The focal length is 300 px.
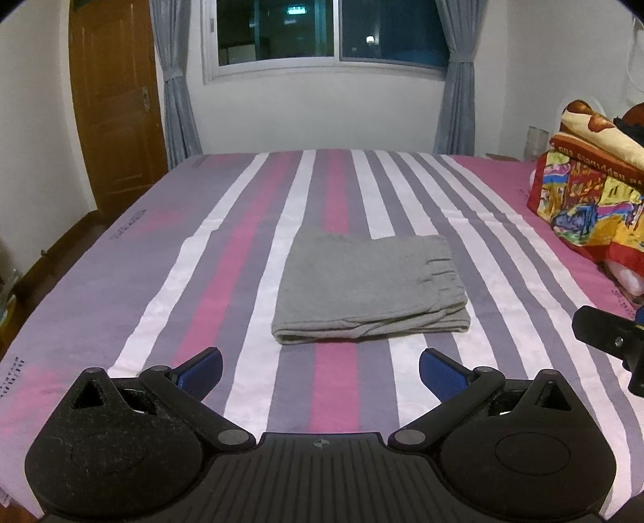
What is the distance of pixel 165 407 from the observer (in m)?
0.068

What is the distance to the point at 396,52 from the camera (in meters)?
1.474

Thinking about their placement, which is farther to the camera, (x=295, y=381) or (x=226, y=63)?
(x=226, y=63)

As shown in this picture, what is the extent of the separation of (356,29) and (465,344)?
1935mm

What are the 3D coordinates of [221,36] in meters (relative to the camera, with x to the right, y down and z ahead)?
(-0.653, -1.550, 1.376)

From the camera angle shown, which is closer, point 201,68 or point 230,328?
point 230,328

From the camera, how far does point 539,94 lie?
1171mm

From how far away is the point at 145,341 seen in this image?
39.5cm

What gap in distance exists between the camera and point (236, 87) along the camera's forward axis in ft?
5.116

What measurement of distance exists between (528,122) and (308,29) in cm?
151.5

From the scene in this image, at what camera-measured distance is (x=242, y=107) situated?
1.640 metres

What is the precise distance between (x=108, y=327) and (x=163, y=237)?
0.958 feet

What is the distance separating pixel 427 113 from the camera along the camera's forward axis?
5.510 feet

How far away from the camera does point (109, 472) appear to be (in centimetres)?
3.8

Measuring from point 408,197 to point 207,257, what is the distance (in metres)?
0.556

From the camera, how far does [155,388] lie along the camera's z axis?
0.075m

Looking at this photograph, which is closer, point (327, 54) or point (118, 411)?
point (118, 411)

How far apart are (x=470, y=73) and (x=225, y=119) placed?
1.628 m

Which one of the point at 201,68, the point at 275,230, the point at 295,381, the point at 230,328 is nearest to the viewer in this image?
the point at 295,381

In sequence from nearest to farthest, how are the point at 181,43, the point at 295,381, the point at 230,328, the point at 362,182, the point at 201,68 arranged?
the point at 295,381 < the point at 230,328 < the point at 362,182 < the point at 181,43 < the point at 201,68

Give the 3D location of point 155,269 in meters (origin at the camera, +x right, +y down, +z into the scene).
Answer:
(-0.341, -0.013, 0.539)

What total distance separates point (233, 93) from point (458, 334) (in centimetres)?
188.2

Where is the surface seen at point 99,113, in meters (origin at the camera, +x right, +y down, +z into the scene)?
(-1.638, -1.193, 1.477)
